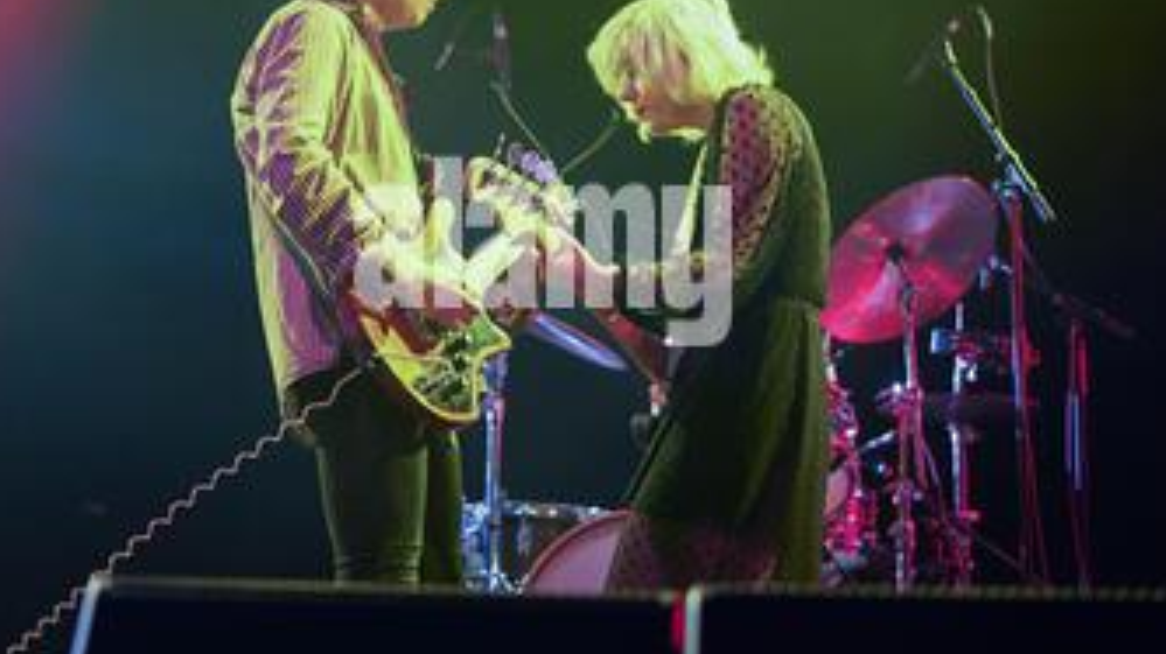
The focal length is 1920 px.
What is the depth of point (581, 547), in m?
4.426
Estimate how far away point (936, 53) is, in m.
5.117
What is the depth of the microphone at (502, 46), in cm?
516.8
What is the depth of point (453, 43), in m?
5.143
